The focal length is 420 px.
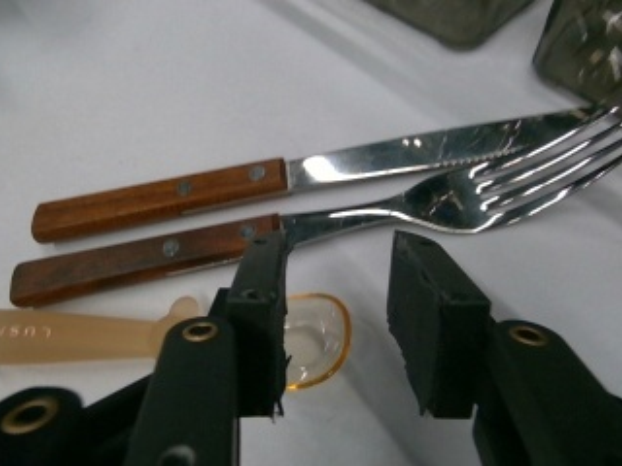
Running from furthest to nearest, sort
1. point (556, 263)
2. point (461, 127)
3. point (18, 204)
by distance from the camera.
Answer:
point (18, 204) > point (461, 127) > point (556, 263)

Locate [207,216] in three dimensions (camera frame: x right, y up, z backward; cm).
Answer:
(-3.8, 0.6, -15.2)

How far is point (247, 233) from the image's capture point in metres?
0.140

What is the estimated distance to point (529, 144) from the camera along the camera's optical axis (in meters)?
0.139

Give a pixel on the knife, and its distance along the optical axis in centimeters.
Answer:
(275, 179), 14.4 centimeters

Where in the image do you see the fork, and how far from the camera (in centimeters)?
(428, 208), 13.5 centimeters

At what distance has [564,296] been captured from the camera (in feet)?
0.390

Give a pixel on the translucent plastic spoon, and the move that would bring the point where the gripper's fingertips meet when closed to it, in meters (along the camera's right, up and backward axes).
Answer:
(127,336), offset (-0.060, -0.024, -0.010)

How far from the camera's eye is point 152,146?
0.575 feet

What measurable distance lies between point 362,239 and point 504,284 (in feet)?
0.143

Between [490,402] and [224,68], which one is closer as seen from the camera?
[490,402]

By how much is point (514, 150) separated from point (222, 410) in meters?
0.126

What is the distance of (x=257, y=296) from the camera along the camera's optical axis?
72mm

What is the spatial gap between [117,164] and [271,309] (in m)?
0.135

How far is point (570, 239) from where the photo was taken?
0.126m

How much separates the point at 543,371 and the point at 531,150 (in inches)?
3.89

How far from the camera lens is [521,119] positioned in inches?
5.70

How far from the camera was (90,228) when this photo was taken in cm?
15.1

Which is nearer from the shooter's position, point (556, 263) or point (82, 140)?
point (556, 263)

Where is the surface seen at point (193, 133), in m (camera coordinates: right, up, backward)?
(-0.049, 0.042, -0.174)
